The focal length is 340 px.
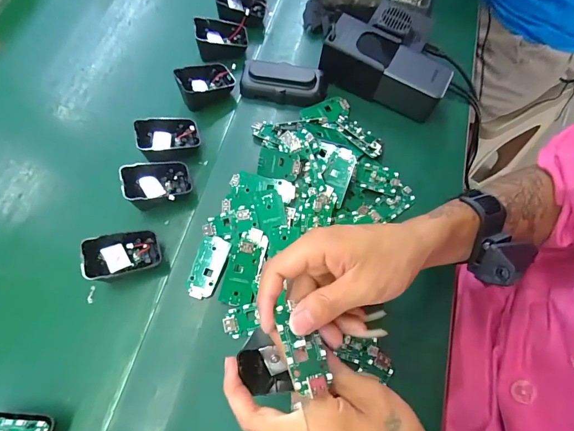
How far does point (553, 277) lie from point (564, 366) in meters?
0.11

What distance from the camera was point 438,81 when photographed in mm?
406

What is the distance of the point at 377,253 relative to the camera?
0.23 metres

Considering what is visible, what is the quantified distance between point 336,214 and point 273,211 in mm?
73

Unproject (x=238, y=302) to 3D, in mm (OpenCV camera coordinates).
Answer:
(-49, 88, 338)

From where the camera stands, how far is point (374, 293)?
22.8 centimetres

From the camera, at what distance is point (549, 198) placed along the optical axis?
0.32m

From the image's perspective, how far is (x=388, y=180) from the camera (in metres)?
0.40

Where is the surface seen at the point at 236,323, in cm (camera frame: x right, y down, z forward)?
(-4.9, 10.8, 33.2)

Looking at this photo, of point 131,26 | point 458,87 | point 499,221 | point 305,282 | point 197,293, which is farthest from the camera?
point 131,26

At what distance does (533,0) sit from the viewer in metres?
0.59

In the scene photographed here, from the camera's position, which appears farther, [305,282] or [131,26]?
[131,26]

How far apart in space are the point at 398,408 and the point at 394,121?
340 mm

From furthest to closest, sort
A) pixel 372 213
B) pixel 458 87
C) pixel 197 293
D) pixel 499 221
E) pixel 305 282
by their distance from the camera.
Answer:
pixel 458 87
pixel 372 213
pixel 197 293
pixel 499 221
pixel 305 282

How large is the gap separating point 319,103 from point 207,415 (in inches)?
14.64

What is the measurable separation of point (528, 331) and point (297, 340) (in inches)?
11.57

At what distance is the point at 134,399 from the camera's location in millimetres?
312

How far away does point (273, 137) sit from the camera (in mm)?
413

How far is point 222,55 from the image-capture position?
47.5 cm

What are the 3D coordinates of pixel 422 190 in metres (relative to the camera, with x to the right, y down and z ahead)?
(0.172, -0.031, 0.426)

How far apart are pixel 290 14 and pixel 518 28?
1.429 ft

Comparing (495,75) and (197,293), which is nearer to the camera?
(197,293)
